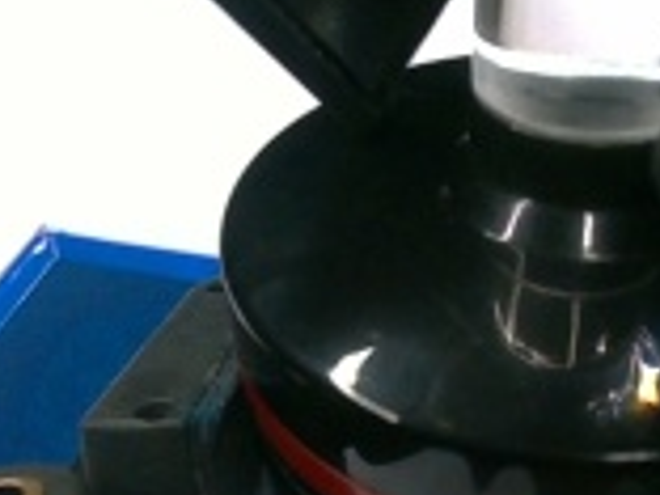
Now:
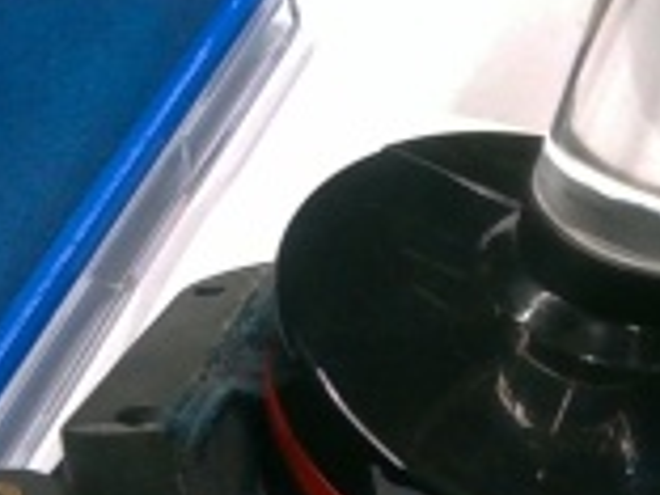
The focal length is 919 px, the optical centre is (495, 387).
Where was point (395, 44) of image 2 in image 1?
hidden
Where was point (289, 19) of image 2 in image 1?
hidden
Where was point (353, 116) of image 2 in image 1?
hidden
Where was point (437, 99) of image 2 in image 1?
hidden
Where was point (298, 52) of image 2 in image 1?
hidden
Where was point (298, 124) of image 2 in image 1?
hidden
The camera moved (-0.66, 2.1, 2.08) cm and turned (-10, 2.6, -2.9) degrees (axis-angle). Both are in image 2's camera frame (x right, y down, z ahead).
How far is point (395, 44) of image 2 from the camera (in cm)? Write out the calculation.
In image 1: hidden, so can't triangulate
Depth by eye ≈ 20.9 cm
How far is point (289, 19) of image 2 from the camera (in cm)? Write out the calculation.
In image 1: hidden, so can't triangulate
Depth by eye ≈ 20.8 cm
